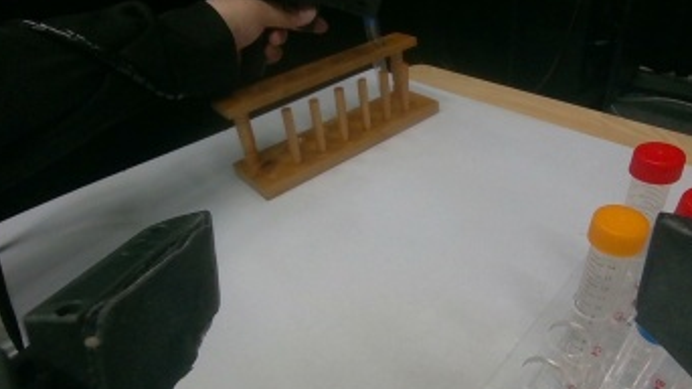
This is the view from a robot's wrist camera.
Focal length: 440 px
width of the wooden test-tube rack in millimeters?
98 mm.
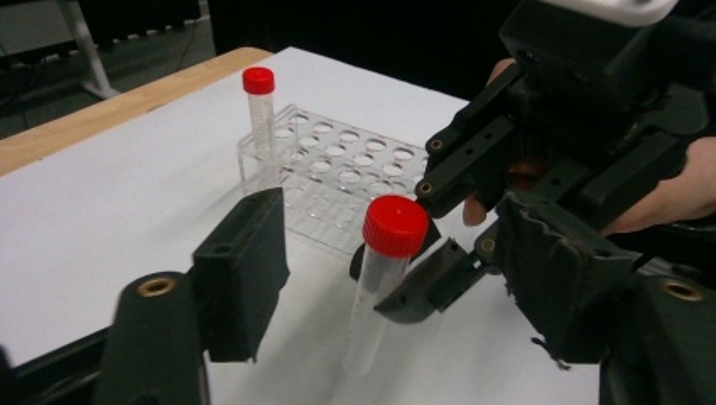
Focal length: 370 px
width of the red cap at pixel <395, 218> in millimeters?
20 mm.
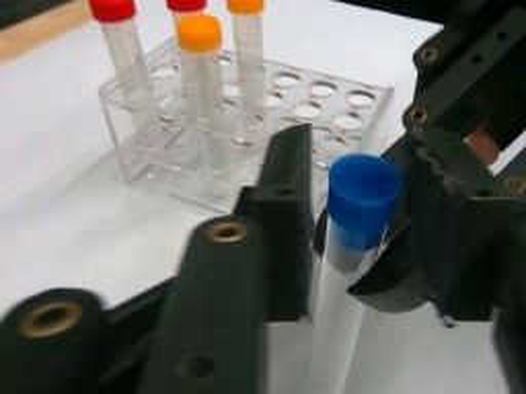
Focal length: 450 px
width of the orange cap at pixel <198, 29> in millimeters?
20 mm.
